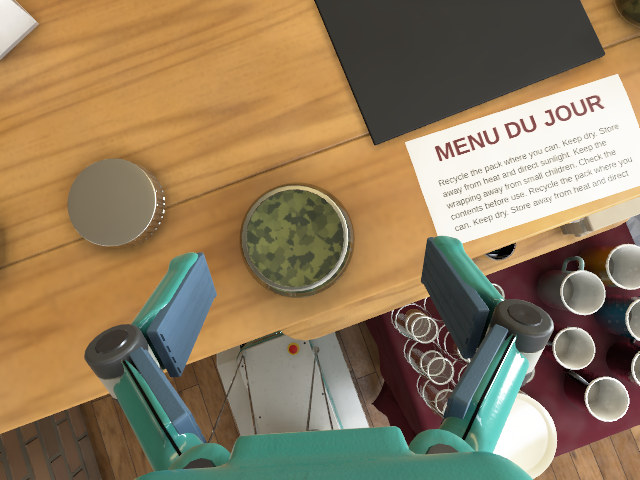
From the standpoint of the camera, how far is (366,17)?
26.7 centimetres

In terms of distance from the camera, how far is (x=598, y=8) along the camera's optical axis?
27.0 centimetres

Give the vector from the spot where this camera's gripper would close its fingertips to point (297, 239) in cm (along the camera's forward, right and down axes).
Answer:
(9.3, -1.6, -1.2)

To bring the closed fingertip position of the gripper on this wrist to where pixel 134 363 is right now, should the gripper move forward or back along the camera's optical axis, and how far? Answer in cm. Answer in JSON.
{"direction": "back", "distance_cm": 5.3}

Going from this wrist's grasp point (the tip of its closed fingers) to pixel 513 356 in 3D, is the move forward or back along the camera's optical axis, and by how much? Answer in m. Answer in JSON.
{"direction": "back", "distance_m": 0.053}

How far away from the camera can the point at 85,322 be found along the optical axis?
257 millimetres

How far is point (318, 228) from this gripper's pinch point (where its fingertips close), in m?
0.096

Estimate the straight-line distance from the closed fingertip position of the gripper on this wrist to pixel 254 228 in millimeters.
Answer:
108

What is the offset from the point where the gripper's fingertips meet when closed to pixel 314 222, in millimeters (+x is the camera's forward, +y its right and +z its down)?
(94, -3, -25)

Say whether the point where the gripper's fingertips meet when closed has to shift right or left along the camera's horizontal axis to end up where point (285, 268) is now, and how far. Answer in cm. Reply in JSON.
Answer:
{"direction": "left", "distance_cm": 2.5}

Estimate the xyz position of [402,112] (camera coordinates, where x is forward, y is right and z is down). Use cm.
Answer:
(26.1, 7.2, -11.2)

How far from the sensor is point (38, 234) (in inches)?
10.32

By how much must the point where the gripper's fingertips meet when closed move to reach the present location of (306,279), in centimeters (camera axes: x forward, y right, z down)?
(9.1, -0.9, 1.8)

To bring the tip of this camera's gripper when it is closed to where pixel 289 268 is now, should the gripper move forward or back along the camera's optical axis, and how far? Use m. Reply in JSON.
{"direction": "forward", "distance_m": 0.092}

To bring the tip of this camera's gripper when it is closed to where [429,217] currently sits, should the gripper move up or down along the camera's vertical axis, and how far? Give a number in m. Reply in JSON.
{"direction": "up", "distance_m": 0.031}

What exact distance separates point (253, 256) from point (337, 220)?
0.070 m

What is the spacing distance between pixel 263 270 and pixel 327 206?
0.069m

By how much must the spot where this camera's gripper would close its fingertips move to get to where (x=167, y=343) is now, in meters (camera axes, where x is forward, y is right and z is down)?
(-0.038, -0.048, 0.022)

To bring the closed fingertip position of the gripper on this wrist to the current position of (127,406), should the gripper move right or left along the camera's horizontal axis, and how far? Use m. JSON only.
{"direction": "left", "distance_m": 0.051}

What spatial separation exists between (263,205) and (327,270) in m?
0.070
